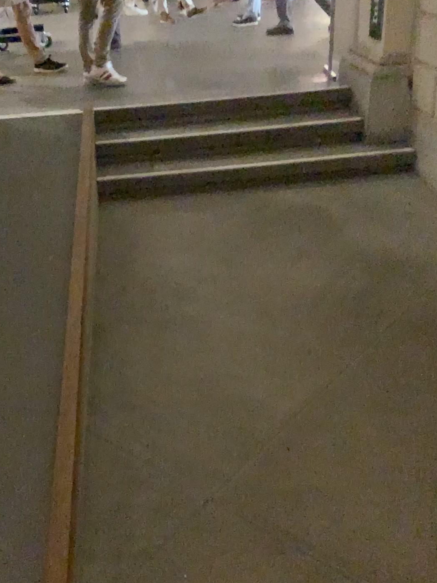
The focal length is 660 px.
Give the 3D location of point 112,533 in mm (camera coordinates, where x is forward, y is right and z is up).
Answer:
(1850, -304, -693)

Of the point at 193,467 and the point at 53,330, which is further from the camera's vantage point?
the point at 53,330

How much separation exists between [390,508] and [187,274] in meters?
1.70

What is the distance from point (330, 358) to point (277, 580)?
42.5 inches

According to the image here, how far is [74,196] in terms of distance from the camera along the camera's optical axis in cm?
352

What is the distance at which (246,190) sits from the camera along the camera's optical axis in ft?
14.2

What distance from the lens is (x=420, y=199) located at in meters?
4.07

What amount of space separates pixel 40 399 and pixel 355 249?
193 cm

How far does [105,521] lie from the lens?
189cm

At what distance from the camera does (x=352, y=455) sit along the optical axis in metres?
2.11

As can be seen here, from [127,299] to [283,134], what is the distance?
220 centimetres

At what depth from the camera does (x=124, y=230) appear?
3.83 m

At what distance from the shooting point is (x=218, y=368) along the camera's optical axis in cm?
257

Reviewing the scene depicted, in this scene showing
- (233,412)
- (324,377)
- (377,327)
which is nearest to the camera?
(233,412)

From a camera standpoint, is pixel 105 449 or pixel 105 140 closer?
pixel 105 449

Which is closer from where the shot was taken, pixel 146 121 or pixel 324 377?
pixel 324 377

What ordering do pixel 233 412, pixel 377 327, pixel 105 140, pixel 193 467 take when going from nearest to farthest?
pixel 193 467 → pixel 233 412 → pixel 377 327 → pixel 105 140

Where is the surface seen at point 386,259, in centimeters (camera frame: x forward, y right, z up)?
(337, 84, 16)

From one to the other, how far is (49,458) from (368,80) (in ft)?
11.6

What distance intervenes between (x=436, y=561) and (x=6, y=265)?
211cm

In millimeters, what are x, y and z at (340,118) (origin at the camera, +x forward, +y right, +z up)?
(4688, 837, 1192)

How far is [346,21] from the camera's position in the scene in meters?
4.80

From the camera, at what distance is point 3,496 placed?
6.02ft
